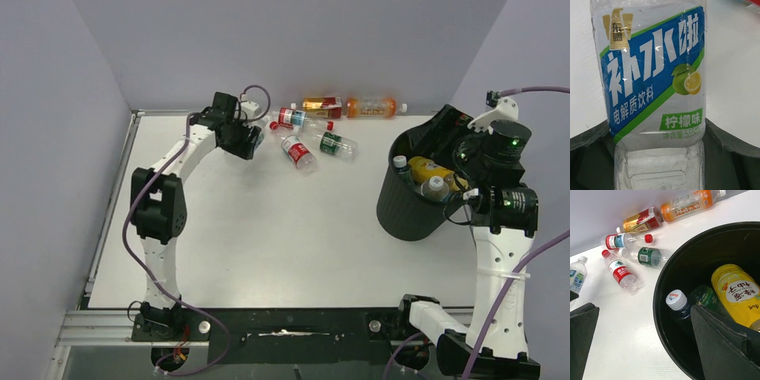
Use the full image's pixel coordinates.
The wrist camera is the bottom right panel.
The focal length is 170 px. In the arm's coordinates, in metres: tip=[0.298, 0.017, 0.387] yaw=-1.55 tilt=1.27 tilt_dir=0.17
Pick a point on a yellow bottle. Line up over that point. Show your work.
Yellow bottle: at (743, 297)
Spot straight below the gripper: (687, 326)
Gap right in the picture ≈ 0.089 m
Gap up in the picture ≈ 0.033 m
Picture right, in the arm's axes = (cos(yaw), sin(yaw)) = (cos(-1.55), sin(-1.55)) = (0.021, -1.000)
Picture up, in the arm's axes = (-sin(yaw), cos(yaw)) = (1.000, 0.021)
Move = gap right × picture right + gap up × picture up = 0.089 × (0.021, -1.000) + 0.033 × (1.000, 0.021) = (0.035, -0.088) m
Target = tip + move = (0.298, 0.017) + (0.035, -0.088) = (0.333, -0.071) m
Distance to move = √(0.035² + (-0.088)²) = 0.095 m
Lined up before the move (within 0.02 m)? 0.095 ≥ 0.02, so no
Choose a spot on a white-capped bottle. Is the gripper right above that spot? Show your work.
White-capped bottle: at (676, 300)
Spot straight below the gripper: (687, 326)
Gap right in the picture ≈ -0.007 m
Gap up in the picture ≈ 0.038 m
Picture right, in the arm's axes = (cos(yaw), sin(yaw)) = (cos(-1.55), sin(-1.55)) = (0.021, -1.000)
Picture up, in the arm's axes = (-sin(yaw), cos(yaw)) = (1.000, 0.021)
Move = gap right × picture right + gap up × picture up = -0.007 × (0.021, -1.000) + 0.038 × (1.000, 0.021) = (0.038, 0.008) m
Target = tip + move = (0.298, 0.017) + (0.038, 0.008) = (0.336, 0.025) m
Distance to move = √(0.038² + 0.008²) = 0.039 m
Lined up (within 0.02 m)? 0.039 ≥ 0.02, so no
